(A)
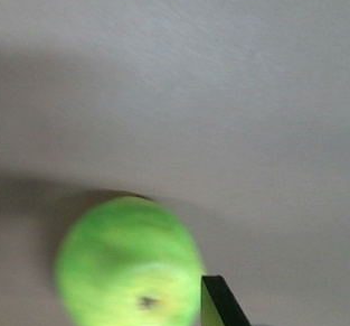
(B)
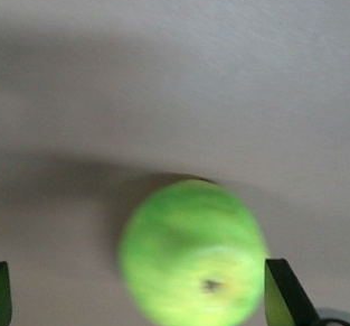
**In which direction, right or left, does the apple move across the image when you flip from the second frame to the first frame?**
left

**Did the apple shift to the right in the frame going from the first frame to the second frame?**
yes

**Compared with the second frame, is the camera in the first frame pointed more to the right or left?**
right

